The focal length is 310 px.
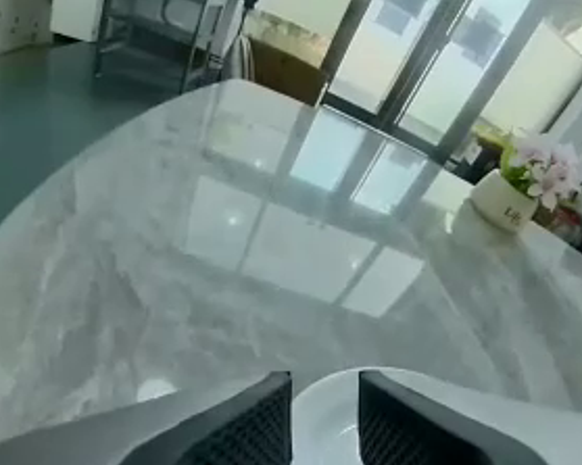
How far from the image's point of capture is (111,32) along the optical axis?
6.609ft

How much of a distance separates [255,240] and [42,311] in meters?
0.16

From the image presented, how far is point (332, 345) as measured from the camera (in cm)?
20.9

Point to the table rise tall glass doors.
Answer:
[480,3]

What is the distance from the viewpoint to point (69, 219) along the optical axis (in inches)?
7.78

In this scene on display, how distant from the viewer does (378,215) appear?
14.25 inches

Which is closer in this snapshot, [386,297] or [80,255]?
[80,255]

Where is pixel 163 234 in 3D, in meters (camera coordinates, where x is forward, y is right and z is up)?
(0.223, -0.093, -0.002)

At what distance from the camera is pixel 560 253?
567mm

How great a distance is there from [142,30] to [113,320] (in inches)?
105.71

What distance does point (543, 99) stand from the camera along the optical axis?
8.752 feet

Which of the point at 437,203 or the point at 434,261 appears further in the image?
the point at 437,203

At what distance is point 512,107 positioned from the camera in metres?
2.79

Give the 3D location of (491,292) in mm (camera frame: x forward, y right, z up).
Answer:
(334, 241, -76)

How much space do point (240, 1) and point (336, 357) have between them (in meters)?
2.64

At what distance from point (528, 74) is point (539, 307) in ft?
11.63

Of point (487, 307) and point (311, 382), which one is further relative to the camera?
point (487, 307)

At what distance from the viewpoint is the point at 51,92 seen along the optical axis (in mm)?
1634
